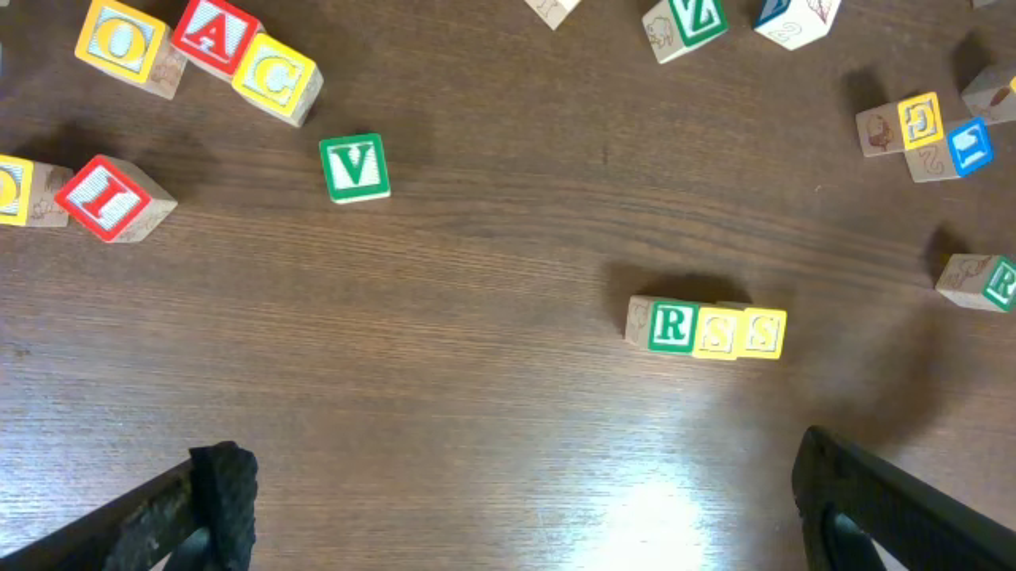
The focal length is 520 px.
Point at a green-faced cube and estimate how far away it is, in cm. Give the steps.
Location: (351, 153)
Edge pixels: (349, 137), (361, 201)
Apparent span = sqrt((361 - 349)^2 + (201 - 137)^2) = 65 px
Real span ≈ 3.2 cm
Depth = focal length * real span / apparent span = 520 * 3.2 / 65 = 25.6 cm
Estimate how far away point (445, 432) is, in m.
0.31
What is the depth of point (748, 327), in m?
0.31
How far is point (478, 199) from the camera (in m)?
0.30
